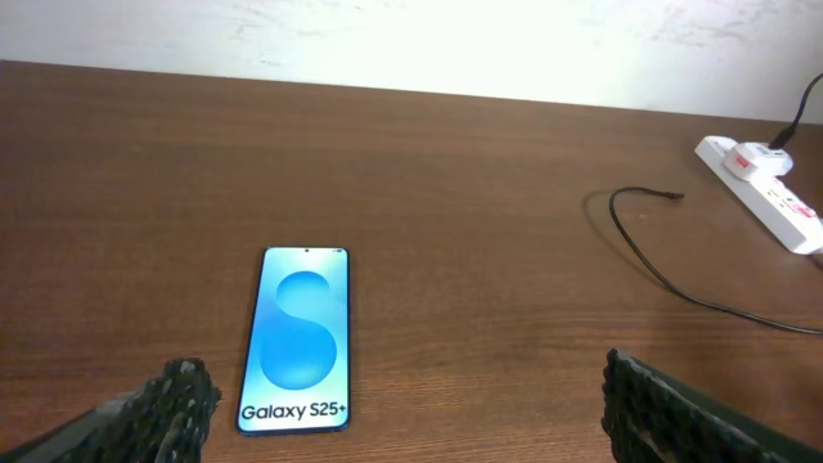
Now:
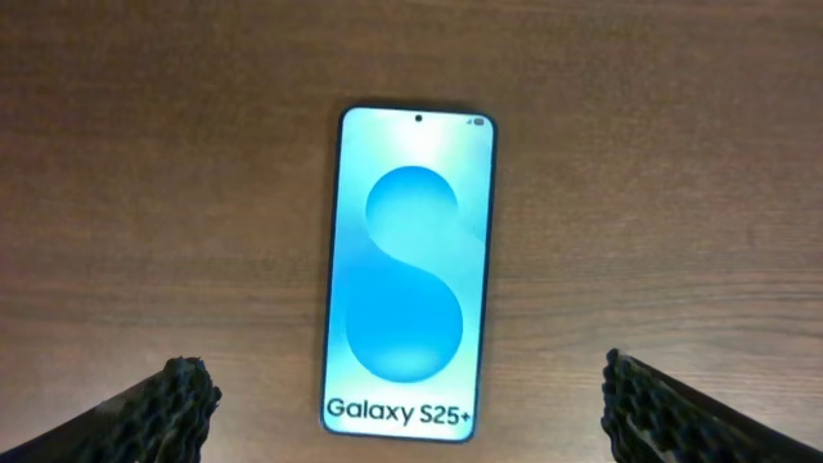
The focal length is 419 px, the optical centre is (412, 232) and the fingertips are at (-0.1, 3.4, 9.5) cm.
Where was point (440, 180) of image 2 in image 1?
[319, 277]
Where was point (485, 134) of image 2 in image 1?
[342, 255]
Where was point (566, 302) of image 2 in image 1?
[401, 340]
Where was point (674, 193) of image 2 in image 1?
[453, 281]
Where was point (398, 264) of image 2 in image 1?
[295, 319]
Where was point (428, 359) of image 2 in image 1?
[315, 373]
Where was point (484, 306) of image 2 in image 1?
[349, 338]
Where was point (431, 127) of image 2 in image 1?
[313, 254]
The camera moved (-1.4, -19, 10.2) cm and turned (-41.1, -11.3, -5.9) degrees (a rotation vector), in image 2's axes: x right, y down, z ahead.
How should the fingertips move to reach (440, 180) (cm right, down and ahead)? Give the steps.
In image 1: (319, 277)
Lens distortion: small
Corrected for the turn = (319, 277) rotated by (41.1, 11.3, 5.9) degrees = (409, -66)
Disparity in y = -66 - 180 = -246 px
Pixels from centre = -66 - 232 = -298 px
Depth = (focal length * move down - pixels from centre * move ahead) / disparity = (419 * (-19) - (-298) * 10.2) / (-246) = (-7961 - (-3039.6)) / (-246) = -4921.4 / (-246) = 20.0 cm
Right of the camera = (x - centre x) * depth / focal length = (440 - 412) * 20.0 / 419 = 1.3 cm
Down from the camera = (y - centre y) * depth / focal length = (180 - 232) * 20.0 / 419 = -2.5 cm
From the fingertips = (right, down, depth) - fingertips = (1.3, -2.5, 20.0) - (-0.1, 3.4, 9.5) = (1.4, -5.9, 10.5) cm
Between the fingers? no
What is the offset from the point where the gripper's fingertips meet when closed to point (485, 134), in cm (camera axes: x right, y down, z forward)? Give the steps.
In image 1: (342, 255)
Lens distortion: small
Corrected for the turn = (342, 255) rotated by (41.1, 11.3, 5.9) degrees = (438, -98)
Disparity in y = -98 - 134 = -232 px
Pixels from centre = -98 - 232 = -330 px
Depth = (focal length * move down - pixels from centre * move ahead) / disparity = (419 * (-19) - (-330) * 10.2) / (-232) = (-7961 - (-3366)) / (-232) = -4595 / (-232) = 19.8 cm
Right of the camera = (x - centre x) * depth / focal length = (485 - 412) * 19.8 / 419 = 3.4 cm
Down from the camera = (y - centre y) * depth / focal length = (134 - 232) * 19.8 / 419 = -4.6 cm
From the fingertips = (right, down, depth) - fingertips = (3.4, -4.6, 19.8) - (-0.1, 3.4, 9.5) = (3.5, -8.0, 10.3) cm
Between the fingers? no
